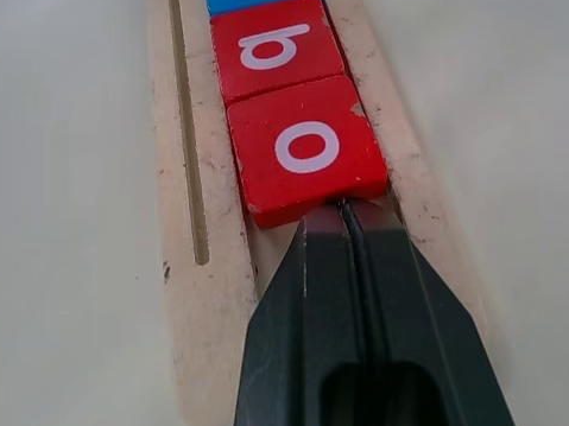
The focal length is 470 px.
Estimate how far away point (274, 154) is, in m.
0.102
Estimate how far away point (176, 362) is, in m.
0.090
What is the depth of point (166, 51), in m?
0.138
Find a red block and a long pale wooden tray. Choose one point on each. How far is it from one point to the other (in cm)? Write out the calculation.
Red block: at (305, 146), depth ≈ 10.3 cm
Long pale wooden tray: at (215, 278), depth ≈ 9.8 cm
Offset across the image ≈ 3.4 cm
Depth offset = 10.3 − 9.8 = 0.5 cm
Straight-line distance = √(offset across the image² + depth offset²) = √(3.4² + 0.5²) = 3.4 cm
